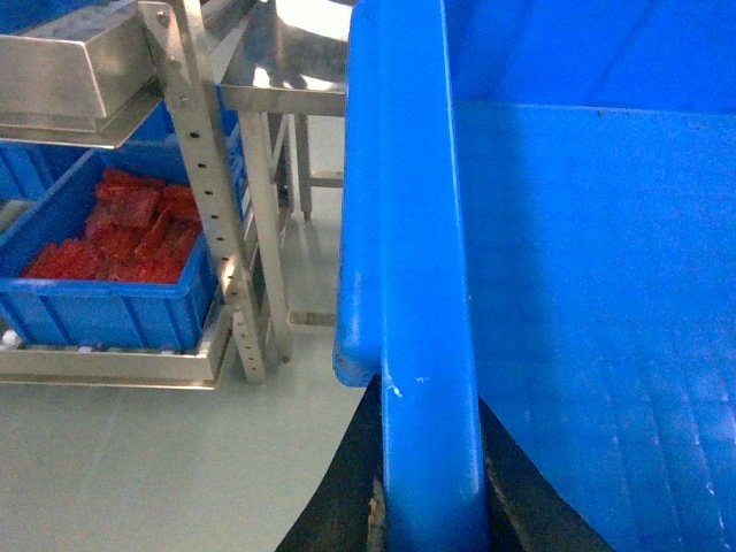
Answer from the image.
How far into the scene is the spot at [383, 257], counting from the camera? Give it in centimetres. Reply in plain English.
Somewhere near 7.9 cm.
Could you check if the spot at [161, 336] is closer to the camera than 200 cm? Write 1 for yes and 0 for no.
1
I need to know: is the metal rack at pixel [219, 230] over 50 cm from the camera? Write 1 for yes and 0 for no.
1
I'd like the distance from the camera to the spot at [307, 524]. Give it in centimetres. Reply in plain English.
6.2 cm or so.
